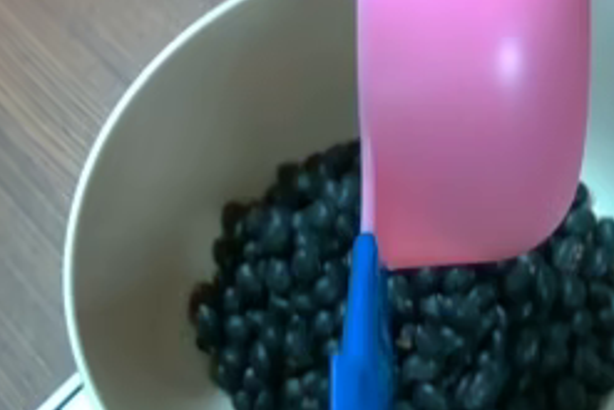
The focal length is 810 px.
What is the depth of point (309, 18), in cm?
22.6
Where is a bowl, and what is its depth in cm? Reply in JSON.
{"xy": [237, 103], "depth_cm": 23.2}
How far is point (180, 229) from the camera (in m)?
0.231
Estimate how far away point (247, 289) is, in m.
0.232
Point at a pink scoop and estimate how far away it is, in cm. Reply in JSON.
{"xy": [473, 43], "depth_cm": 11.5}
